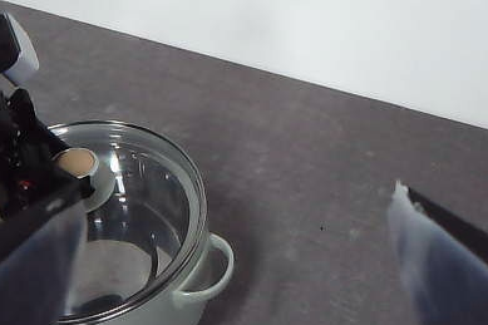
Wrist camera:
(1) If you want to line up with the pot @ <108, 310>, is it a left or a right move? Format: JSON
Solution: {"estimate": "left"}
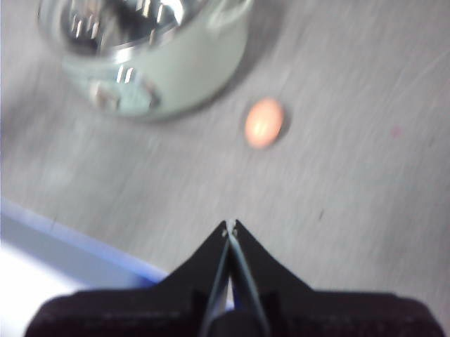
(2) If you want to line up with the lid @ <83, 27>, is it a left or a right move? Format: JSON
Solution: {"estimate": "left"}
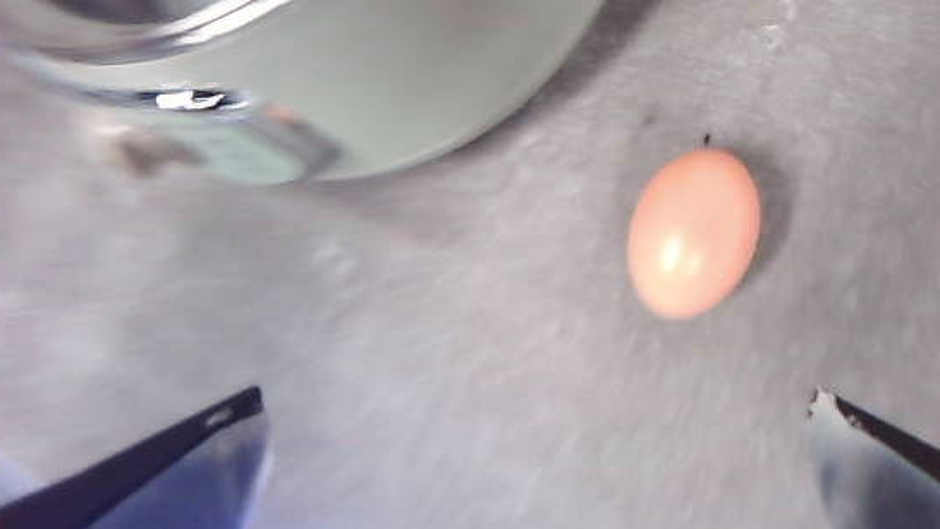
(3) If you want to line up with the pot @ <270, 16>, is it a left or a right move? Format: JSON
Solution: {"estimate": "left"}
